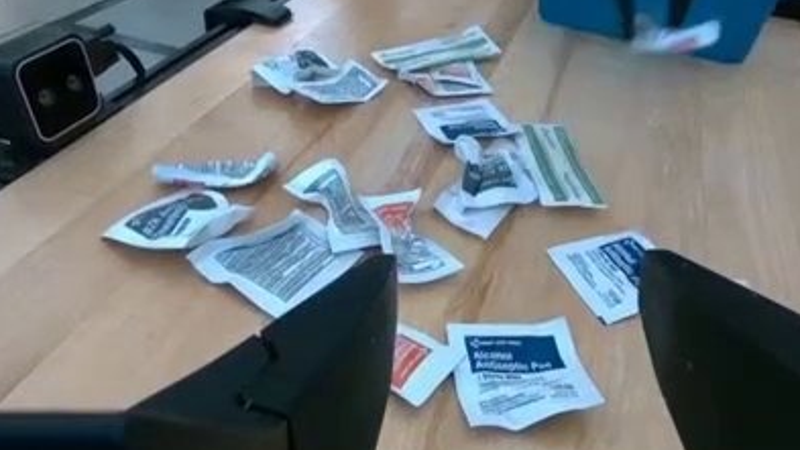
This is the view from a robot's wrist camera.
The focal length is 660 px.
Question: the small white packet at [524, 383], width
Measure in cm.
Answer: 4.8 cm.

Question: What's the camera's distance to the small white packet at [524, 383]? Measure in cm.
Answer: 24.2 cm.

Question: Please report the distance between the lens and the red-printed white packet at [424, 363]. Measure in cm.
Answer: 24.4 cm.

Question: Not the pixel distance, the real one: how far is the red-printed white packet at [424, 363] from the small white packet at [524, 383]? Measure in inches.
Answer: 1.5 in.

